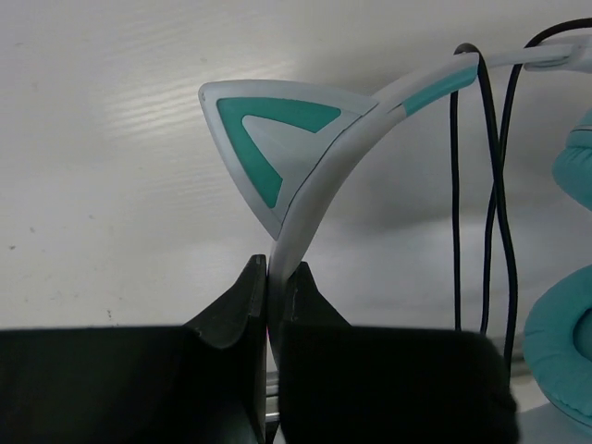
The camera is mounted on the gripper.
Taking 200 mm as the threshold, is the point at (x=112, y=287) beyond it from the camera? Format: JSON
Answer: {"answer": true}
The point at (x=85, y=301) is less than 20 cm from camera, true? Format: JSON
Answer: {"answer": false}
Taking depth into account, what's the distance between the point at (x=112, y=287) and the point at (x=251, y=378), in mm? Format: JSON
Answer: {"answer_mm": 270}
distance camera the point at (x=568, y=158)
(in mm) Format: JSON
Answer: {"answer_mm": 135}
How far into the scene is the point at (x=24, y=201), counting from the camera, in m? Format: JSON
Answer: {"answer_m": 0.274}
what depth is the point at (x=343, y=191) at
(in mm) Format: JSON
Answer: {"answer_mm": 268}
